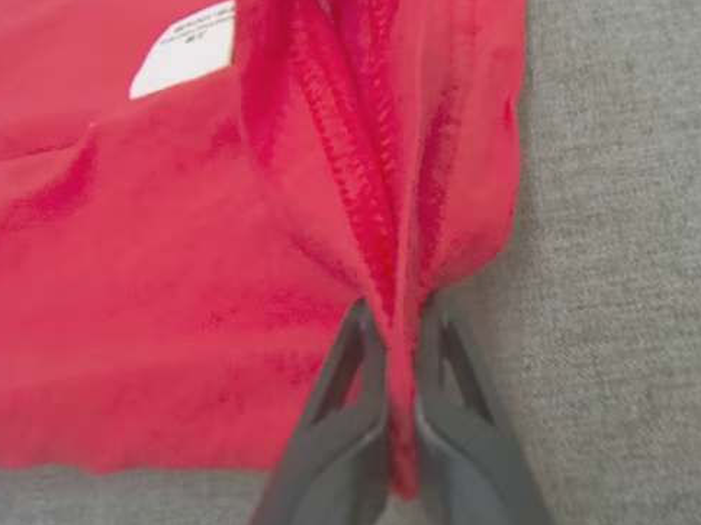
depth to the spot at pixel (627, 286) - 0.13 m
proximity winner the spot at pixel (665, 232) vs the spot at pixel (144, 324) - the spot at pixel (665, 232)
the spot at pixel (656, 2) observed depth - 0.16 m
range to the spot at pixel (57, 399) - 0.15 m
